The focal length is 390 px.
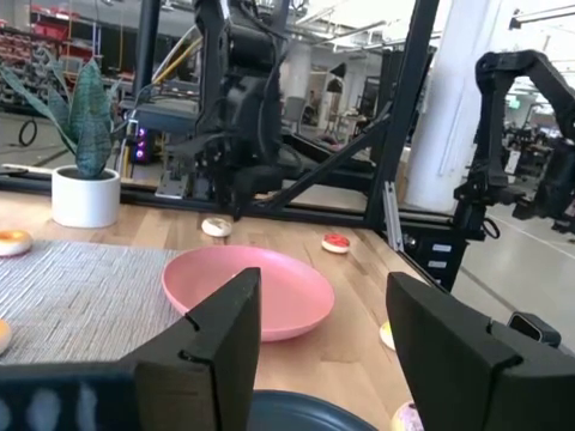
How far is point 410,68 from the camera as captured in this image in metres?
0.676

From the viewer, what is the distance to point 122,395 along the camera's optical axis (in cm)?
3.5

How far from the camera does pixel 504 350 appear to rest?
63 millimetres

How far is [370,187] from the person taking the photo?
29.49 inches

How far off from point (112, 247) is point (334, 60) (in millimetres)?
3583

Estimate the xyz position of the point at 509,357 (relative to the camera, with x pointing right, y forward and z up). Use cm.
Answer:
(3.6, 6.1, -2.3)

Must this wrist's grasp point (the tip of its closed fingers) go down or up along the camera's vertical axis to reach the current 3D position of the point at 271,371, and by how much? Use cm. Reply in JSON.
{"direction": "down", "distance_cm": 11.4}

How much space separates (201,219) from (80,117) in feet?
0.760

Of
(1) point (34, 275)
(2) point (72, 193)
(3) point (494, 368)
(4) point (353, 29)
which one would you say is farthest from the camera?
(4) point (353, 29)

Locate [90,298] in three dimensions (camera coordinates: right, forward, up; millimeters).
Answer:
(-201, 396, -85)

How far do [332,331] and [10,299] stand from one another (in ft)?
1.041

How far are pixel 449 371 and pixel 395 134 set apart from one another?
2.250 feet

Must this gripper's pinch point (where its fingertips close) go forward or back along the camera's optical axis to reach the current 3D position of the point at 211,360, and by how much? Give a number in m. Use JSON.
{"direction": "back", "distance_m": 0.050}

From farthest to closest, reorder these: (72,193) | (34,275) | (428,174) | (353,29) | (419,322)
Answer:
1. (353,29)
2. (428,174)
3. (72,193)
4. (34,275)
5. (419,322)

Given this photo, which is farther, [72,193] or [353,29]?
[353,29]

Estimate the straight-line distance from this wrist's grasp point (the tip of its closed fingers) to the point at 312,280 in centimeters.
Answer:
34.8

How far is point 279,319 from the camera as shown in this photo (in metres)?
0.390

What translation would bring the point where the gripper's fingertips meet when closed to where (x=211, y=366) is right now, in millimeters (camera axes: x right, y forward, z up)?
(-24, -51, -3)

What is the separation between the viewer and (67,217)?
548mm

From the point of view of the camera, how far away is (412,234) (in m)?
0.766

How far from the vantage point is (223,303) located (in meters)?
0.082

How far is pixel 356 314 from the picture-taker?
44.9 centimetres

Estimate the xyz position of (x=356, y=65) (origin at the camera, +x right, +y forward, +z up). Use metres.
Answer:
(0.642, 3.603, 1.398)

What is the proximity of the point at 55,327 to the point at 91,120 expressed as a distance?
322mm

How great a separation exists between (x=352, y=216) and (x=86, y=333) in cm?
53.0

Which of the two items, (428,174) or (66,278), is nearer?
(66,278)

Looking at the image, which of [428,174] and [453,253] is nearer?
[453,253]
